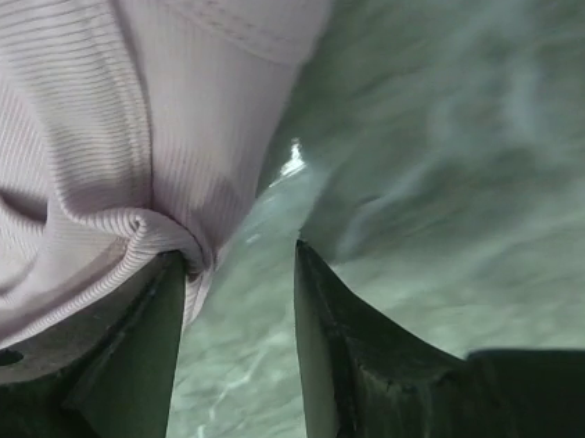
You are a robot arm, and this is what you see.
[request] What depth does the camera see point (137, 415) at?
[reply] Approx. 0.094 meters.
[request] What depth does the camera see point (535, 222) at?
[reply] Approx. 0.131 meters.
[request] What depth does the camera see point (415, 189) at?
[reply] Approx. 0.131 meters.
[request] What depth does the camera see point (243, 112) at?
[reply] Approx. 0.127 meters.
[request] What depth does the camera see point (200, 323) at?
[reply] Approx. 0.180 meters.
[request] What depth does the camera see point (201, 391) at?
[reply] Approx. 0.206 meters.
